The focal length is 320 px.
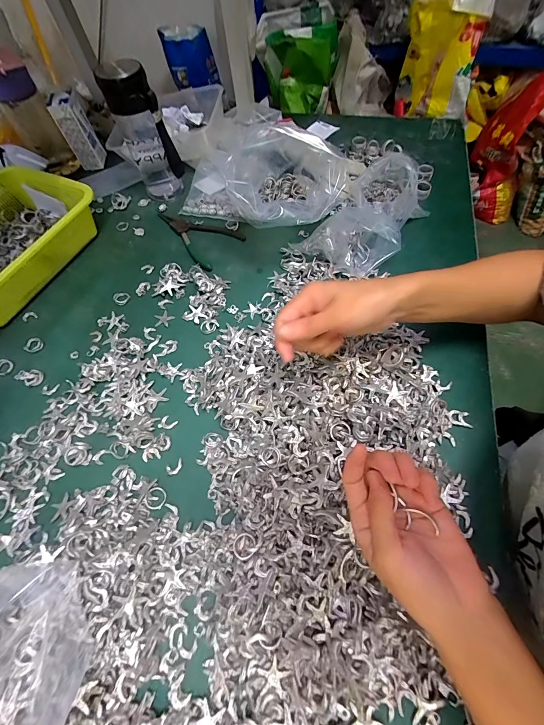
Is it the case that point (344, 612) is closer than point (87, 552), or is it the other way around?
point (344, 612)

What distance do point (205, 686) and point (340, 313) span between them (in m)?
0.332

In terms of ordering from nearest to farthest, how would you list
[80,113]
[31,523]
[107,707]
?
[107,707] → [31,523] → [80,113]

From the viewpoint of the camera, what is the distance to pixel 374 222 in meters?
0.430

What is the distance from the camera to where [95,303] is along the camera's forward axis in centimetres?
48.8

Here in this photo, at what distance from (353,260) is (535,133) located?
1492 mm

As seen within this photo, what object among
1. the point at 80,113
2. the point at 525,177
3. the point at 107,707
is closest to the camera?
the point at 107,707

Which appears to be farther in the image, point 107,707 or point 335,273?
point 335,273

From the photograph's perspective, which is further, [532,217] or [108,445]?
[532,217]

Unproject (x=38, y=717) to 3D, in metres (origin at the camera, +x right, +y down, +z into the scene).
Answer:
(-0.170, 0.260, 0.256)

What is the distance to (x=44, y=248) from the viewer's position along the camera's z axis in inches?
18.99

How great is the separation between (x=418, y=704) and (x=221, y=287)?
0.480m

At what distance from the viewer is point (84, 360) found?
442 mm

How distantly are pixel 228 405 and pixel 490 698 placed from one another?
0.293 meters

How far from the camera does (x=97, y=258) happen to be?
1.761 feet

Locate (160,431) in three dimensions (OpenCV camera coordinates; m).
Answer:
(-0.127, 0.079, 0.385)

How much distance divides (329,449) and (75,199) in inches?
21.74

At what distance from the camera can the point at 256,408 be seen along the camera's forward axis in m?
0.350

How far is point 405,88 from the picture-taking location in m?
1.252

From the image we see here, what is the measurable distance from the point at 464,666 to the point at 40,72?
2.811 meters

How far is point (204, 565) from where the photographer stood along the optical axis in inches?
12.46

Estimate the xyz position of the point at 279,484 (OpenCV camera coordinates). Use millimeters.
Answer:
(8, 118, 315)

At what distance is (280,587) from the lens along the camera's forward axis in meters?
0.285
